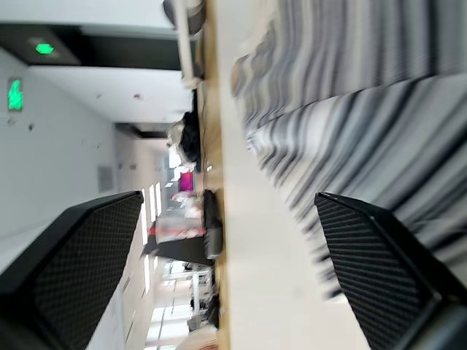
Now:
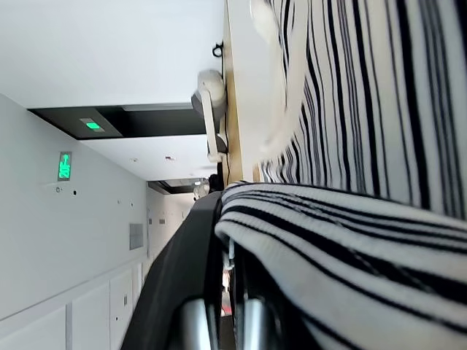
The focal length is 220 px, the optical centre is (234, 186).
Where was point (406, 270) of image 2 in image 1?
moved
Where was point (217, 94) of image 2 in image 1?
[193, 0]
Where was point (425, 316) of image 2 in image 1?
moved
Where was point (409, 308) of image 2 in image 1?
moved
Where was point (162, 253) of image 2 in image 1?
on the gripper
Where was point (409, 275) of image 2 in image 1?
moved
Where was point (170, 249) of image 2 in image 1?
on the gripper
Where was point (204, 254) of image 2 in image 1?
on the gripper
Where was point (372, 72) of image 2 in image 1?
out of view
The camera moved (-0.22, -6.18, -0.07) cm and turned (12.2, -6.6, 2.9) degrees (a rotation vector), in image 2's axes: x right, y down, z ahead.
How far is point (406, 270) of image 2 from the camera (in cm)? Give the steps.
Match in image 1: it moved, so can't triangulate
Estimated depth ≈ 6.7 cm
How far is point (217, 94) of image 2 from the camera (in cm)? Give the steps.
Match in image 1: (193, 0)
Lens distortion: small
Corrected for the turn = (193, 0) rotated by (-12.2, 6.6, -2.9) degrees = (216, 72)
Disparity in y = 72 − 94 = -22 px
Pixels from centre = 72 − 186 = -114 px
Depth = (focal length × move down − pixels from centre × move ahead) ÷ disparity = (220 × (-6.18) − (-114) × (-0.07)) ÷ (-22) = (-1359.6 − 7.98) ÷ (-22) = -1367.58 ÷ (-22) = 62.2 cm
